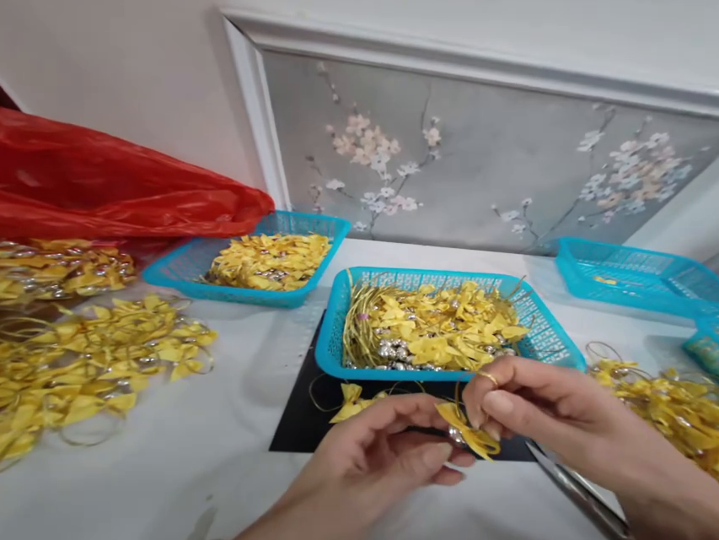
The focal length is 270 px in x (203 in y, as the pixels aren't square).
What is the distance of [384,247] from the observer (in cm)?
55.8

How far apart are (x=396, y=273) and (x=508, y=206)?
30.6cm

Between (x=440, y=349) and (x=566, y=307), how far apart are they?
28.1 centimetres

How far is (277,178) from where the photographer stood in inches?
20.37

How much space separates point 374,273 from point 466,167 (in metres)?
0.296

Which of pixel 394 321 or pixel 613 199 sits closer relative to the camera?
pixel 394 321

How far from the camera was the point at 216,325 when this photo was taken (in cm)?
36.0

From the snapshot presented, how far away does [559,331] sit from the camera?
28.3cm

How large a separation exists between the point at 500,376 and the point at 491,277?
27.2 centimetres

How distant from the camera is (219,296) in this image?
15.17 inches

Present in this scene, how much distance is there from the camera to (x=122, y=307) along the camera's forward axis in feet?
1.212

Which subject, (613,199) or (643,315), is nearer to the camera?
(643,315)

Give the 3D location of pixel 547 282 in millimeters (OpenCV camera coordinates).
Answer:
(363, 30, 470)

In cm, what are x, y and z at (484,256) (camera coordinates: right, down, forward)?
(27.3, -4.0, 55.4)

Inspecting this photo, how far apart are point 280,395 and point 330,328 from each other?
100mm

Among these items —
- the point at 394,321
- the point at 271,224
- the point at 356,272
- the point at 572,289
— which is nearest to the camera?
the point at 394,321

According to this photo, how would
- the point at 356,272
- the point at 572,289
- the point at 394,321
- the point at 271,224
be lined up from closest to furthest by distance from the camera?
the point at 394,321 < the point at 356,272 < the point at 572,289 < the point at 271,224

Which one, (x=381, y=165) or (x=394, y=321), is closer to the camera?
(x=394, y=321)

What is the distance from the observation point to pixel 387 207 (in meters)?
0.531

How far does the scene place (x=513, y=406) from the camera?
13.3 cm

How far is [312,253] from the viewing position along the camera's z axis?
19.52 inches

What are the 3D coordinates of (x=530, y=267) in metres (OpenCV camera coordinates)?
(0.359, -0.009, 0.519)

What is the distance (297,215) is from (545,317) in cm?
48.0
